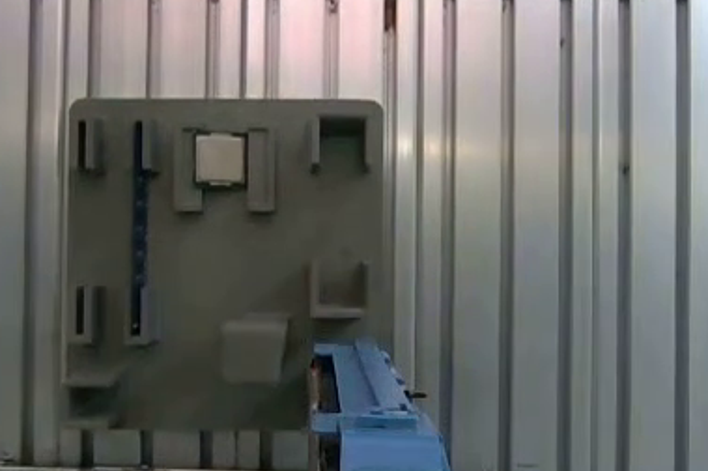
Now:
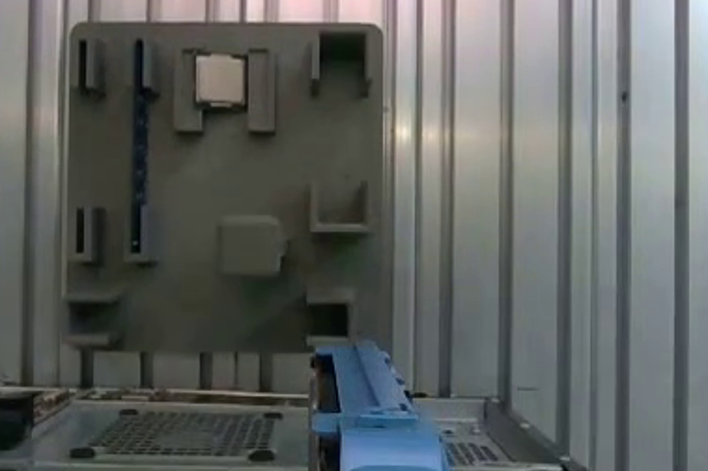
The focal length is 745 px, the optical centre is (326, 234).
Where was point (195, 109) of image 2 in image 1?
[194, 188]
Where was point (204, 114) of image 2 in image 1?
[204, 193]
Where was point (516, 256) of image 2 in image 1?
[517, 332]
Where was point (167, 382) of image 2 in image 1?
[167, 460]
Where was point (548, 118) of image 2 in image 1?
[549, 193]
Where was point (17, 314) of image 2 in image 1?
[17, 391]
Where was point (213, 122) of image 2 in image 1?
[213, 200]
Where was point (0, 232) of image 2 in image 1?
[0, 309]
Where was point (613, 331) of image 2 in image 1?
[614, 407]
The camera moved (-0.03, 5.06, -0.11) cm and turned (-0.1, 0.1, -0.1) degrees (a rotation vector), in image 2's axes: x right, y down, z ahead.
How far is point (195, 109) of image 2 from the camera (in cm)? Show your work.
Same point in image 1: (194, 188)
Lens distortion: small
Corrected for the turn = (194, 188) rotated by (0.1, -0.1, 0.1) degrees = (193, 186)
Disparity in y = 186 - 109 = 77 px
Pixels from centre = 186 - 234 = -48 px
Depth = (focal length * move down - pixels from centre * move ahead) / disparity = (745 * 5.06 - (-48) * (-0.11)) / 77 = (3769.7 - 5.28) / 77 = 3764.42 / 77 = 48.9 cm
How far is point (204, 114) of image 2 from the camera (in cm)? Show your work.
Same point in image 1: (204, 193)
Lens distortion: small
Corrected for the turn = (204, 193) rotated by (0.1, -0.1, 0.1) degrees = (203, 191)
Disparity in y = 191 - 114 = 77 px
Pixels from centre = 191 - 234 = -43 px
Depth = (focal length * move down - pixels from centre * move ahead) / disparity = (745 * 5.06 - (-43) * (-0.11)) / 77 = (3769.7 - 4.73) / 77 = 3764.97 / 77 = 48.9 cm
